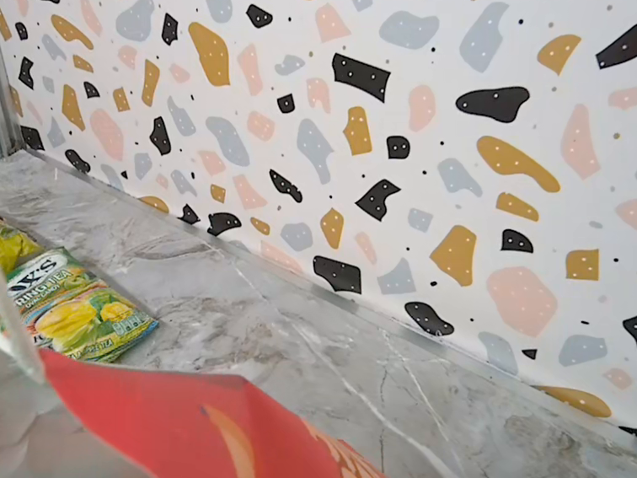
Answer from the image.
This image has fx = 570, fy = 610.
Query: Looking at this photo, what's the depth of the spot at (x=516, y=142)?
Result: The camera is 459 mm from the spot at (x=516, y=142).
Query: the depth at the spot at (x=567, y=472)?
Result: 445 mm.
Query: Quick one: depth of the spot at (x=289, y=319)?
Result: Roughly 540 mm from the viewpoint.
Query: What depth does the camera see the spot at (x=146, y=13) at?
Result: Estimated at 573 mm.
Query: Let me know the depth of the spot at (x=559, y=443).
Result: About 467 mm.
Query: What's the depth to the spot at (x=492, y=453)?
Result: The camera is 449 mm from the spot at (x=492, y=453).
